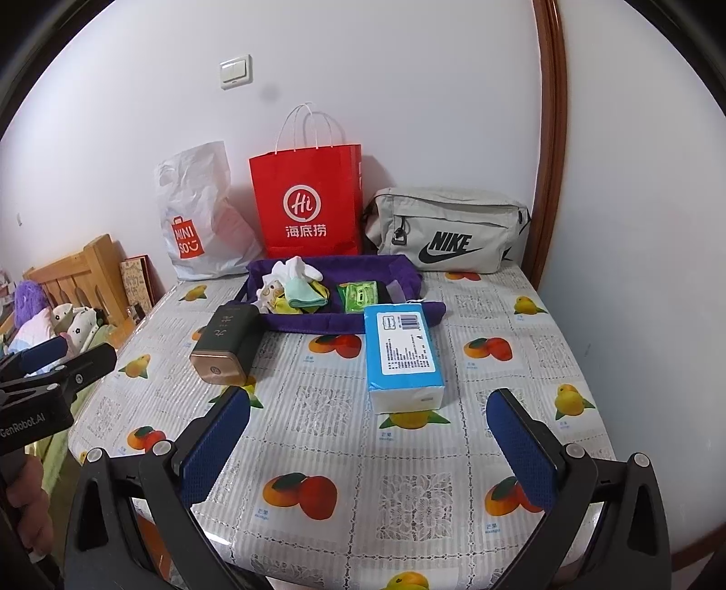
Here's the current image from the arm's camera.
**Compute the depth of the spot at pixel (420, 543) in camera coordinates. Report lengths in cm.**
That's 20.3 cm.

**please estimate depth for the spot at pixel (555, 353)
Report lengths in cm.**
About 40.4 cm.

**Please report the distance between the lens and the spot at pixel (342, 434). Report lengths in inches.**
Looks like 12.4 in.

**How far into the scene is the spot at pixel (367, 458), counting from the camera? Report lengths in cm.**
28.9 cm, roughly.

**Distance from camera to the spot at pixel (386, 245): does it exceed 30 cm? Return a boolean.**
true

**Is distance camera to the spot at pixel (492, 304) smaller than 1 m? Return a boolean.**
true

